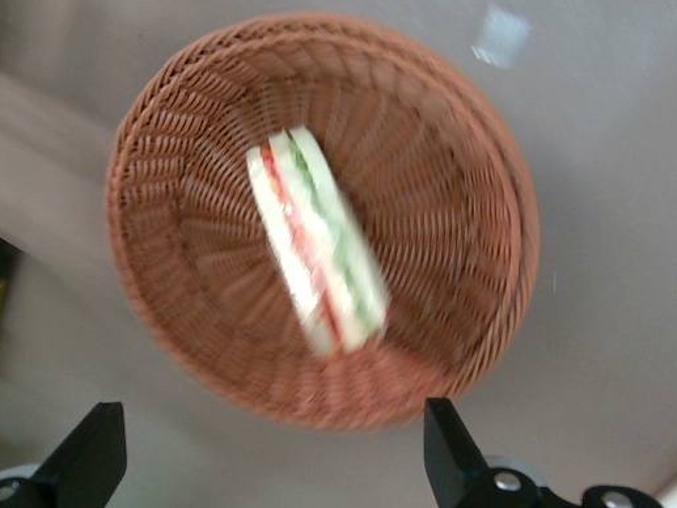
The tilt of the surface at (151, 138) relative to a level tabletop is 62 degrees.
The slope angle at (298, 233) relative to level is 22 degrees.
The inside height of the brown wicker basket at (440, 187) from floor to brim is 5.2 centimetres.
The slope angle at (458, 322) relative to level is 57 degrees.
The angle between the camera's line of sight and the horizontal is 65 degrees.
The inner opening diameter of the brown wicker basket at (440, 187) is 27.2 centimetres.
